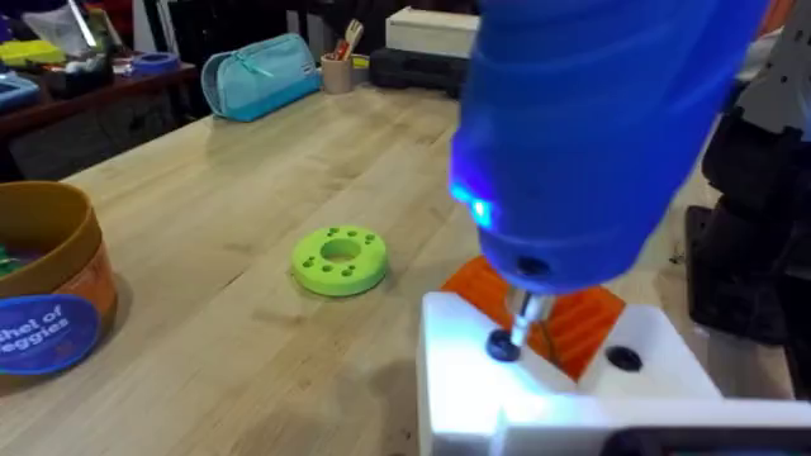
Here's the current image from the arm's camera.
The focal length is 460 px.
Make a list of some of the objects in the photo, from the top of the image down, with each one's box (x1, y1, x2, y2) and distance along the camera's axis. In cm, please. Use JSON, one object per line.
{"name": "blue electric screwdriver", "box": [450, 0, 765, 348], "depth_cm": 7.0}
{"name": "white box", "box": [386, 8, 479, 58], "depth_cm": 85.5}
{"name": "light blue pencil case", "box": [201, 34, 321, 122], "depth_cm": 71.5}
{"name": "black case", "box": [369, 48, 468, 99], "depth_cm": 85.1}
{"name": "blue tape roll", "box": [132, 53, 180, 75], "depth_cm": 127.0}
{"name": "brown round container", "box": [0, 181, 117, 339], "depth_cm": 37.4}
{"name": "green plastic ring", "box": [291, 225, 388, 296], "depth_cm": 44.3}

